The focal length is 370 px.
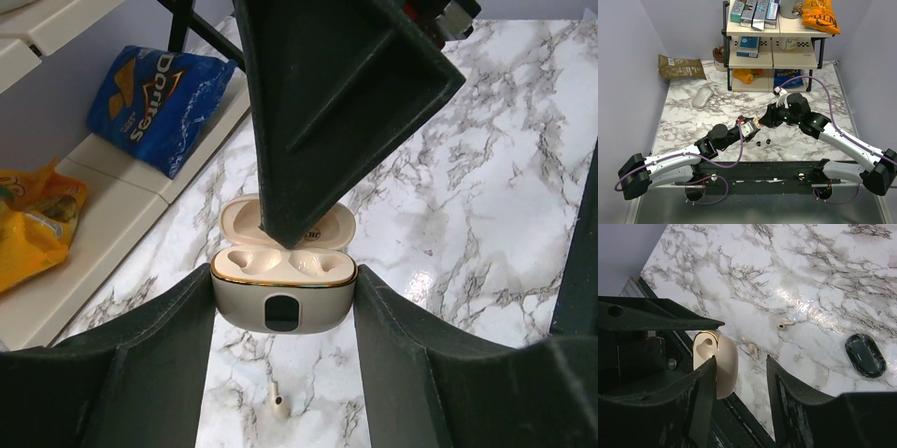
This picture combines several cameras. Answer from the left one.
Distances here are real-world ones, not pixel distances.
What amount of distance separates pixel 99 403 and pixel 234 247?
7.9 cm

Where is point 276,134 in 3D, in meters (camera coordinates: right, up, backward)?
(-0.008, 0.030, -0.117)

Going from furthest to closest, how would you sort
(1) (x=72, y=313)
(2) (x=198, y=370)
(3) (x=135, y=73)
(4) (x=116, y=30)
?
(4) (x=116, y=30) > (3) (x=135, y=73) > (1) (x=72, y=313) > (2) (x=198, y=370)

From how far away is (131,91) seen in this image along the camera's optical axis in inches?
22.18

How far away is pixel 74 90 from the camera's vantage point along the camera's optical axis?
591mm

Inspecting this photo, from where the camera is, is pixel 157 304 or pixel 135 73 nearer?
pixel 157 304

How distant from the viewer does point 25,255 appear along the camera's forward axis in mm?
384

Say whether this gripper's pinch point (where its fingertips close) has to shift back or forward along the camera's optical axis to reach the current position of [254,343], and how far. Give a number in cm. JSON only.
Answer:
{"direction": "forward", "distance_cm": 19.6}

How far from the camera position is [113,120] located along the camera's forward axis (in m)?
0.57

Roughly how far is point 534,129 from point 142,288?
1.570ft

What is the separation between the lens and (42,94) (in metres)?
0.56

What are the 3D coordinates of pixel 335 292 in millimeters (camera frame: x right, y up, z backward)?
(12, -22, -127)

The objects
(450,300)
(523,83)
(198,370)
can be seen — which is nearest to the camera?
(198,370)

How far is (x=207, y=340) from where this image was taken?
5.00 inches

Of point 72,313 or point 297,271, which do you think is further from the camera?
point 72,313

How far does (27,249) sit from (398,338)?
0.43 metres

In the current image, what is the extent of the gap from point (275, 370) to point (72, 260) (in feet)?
0.95

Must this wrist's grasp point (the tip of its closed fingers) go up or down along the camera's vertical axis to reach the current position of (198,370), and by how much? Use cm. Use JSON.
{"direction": "down", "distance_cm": 2.7}

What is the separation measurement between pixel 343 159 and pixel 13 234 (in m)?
0.41

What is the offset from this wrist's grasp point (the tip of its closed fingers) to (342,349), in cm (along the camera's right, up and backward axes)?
(4.2, -8.7, -17.2)

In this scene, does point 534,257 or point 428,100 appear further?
point 534,257

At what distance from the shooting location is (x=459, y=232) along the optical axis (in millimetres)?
355

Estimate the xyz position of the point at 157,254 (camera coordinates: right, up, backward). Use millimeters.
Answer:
(-175, -31, -444)

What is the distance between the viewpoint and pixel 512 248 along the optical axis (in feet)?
1.09

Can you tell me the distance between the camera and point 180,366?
100mm

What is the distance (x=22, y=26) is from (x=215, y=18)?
54.0cm

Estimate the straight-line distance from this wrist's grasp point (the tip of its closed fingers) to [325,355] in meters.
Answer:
0.20
